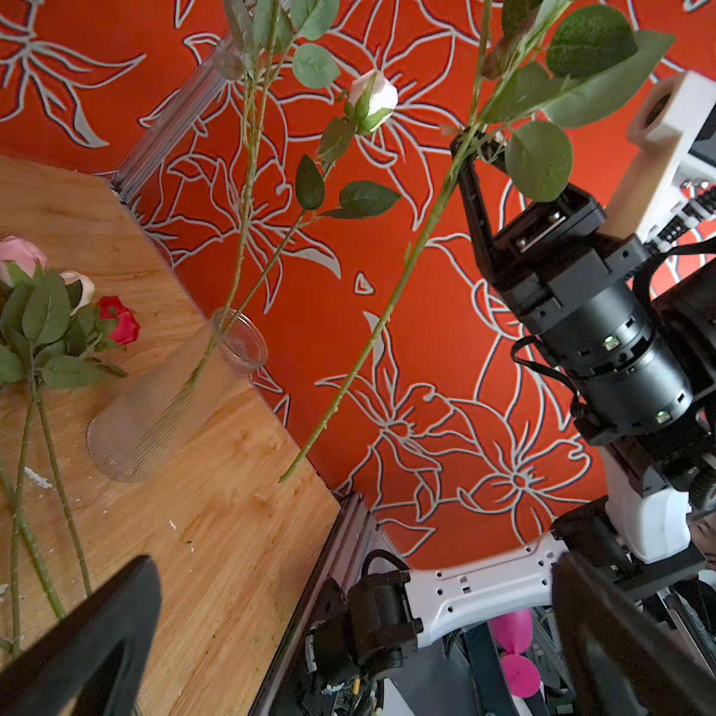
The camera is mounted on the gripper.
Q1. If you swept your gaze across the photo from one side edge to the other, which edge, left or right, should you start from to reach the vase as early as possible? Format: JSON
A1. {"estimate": "left"}

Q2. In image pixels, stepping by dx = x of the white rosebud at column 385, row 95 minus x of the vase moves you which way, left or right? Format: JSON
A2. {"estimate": "right"}

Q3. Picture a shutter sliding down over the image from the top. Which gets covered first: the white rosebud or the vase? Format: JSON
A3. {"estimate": "the white rosebud"}

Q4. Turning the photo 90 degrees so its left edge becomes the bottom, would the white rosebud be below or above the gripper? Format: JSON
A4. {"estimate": "above"}

